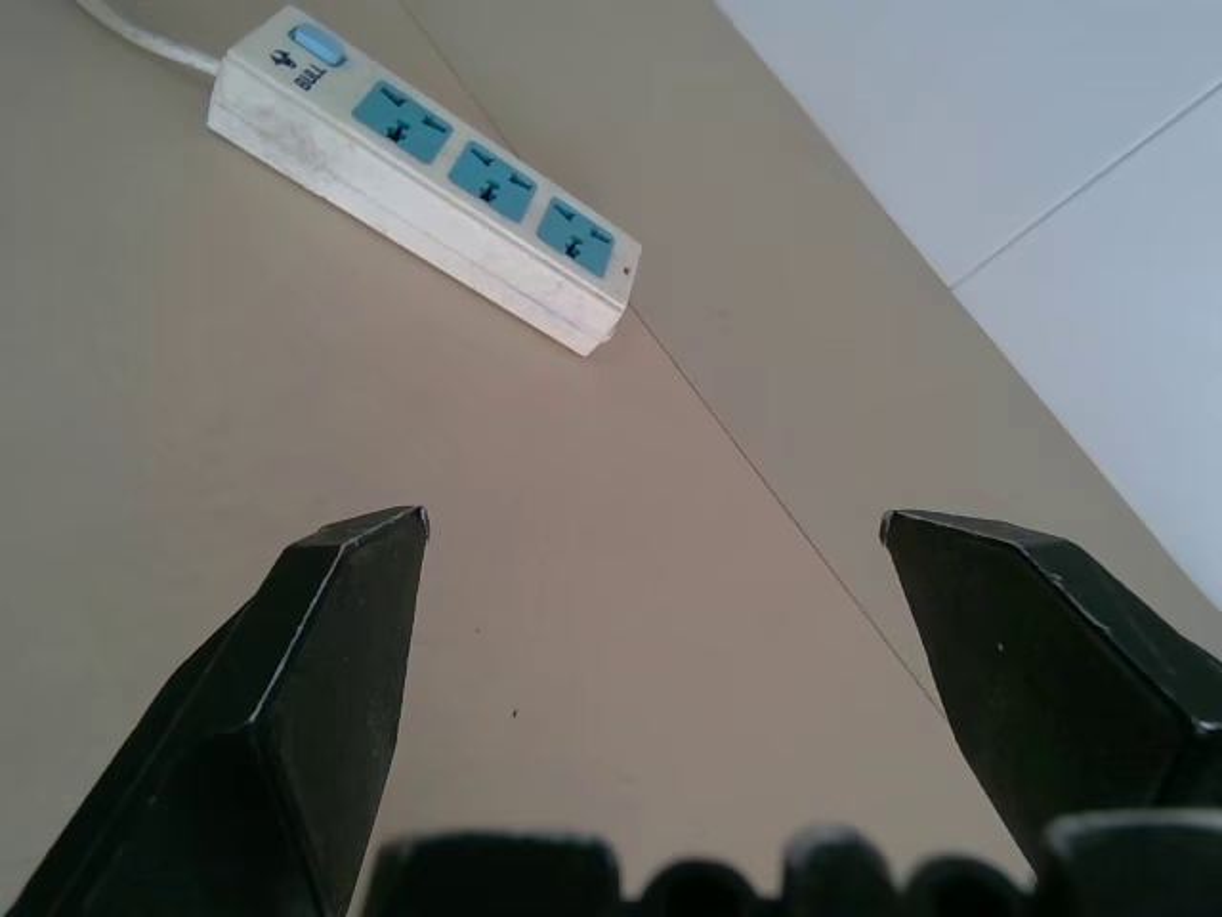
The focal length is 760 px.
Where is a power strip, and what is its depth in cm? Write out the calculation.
Position in the image: (302, 100)
Edge pixels: (228, 52), (625, 304)
Apparent size = √((625 - 228)² + (304 - 52)²) = 470 px
Physical size ≈ 17.7 cm
Distance = focal length × physical size / apparent size = 760 × 17.7 / 470 = 28.6 cm
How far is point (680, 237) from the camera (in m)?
0.464
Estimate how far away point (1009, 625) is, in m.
0.076
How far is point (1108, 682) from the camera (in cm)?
6.4
